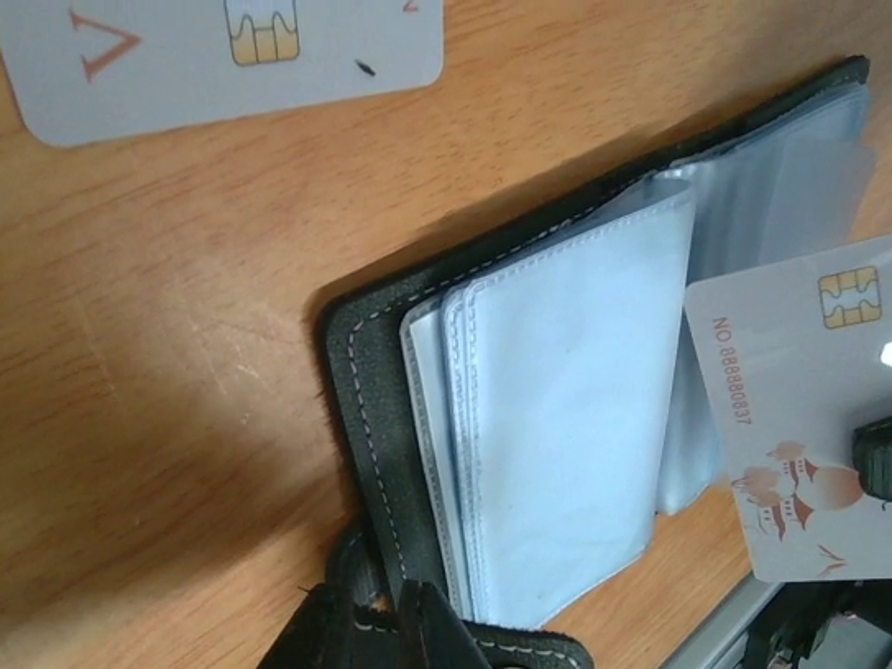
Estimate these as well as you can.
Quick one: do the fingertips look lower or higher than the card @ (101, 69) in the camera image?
Lower.
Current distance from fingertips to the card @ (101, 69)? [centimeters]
Approximately 7.8 centimeters.
